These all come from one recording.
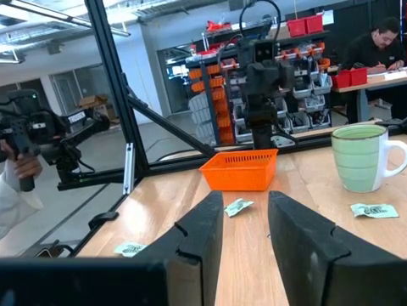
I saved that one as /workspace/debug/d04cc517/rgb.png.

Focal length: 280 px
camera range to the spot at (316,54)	6.7 feet
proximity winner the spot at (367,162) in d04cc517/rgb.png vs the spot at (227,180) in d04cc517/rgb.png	the spot at (367,162) in d04cc517/rgb.png
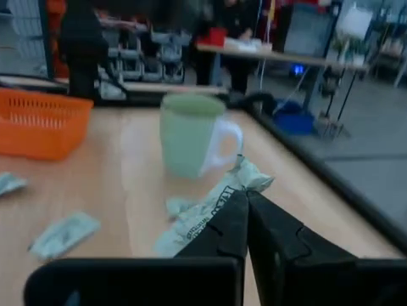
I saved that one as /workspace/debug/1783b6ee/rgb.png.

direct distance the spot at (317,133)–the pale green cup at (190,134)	9.3 feet
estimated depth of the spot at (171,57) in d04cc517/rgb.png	16.0 feet
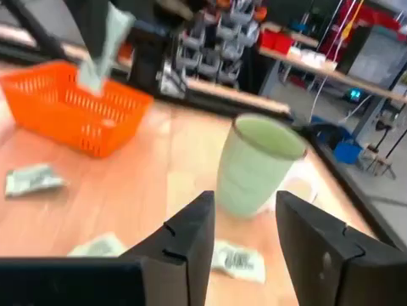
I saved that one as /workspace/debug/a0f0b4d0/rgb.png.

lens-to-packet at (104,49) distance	0.6 feet
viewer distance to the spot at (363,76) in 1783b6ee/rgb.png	17.8 feet
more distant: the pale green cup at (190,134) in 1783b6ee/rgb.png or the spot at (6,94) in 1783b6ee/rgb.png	the spot at (6,94) in 1783b6ee/rgb.png
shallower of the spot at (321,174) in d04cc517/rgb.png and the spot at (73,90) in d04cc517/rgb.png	the spot at (321,174) in d04cc517/rgb.png
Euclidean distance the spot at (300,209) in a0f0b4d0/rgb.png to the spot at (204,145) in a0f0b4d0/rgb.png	1.2 feet
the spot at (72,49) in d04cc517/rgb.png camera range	15.6 feet
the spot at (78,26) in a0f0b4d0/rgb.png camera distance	0.6 feet
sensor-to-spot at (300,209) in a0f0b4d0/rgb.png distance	0.3 feet
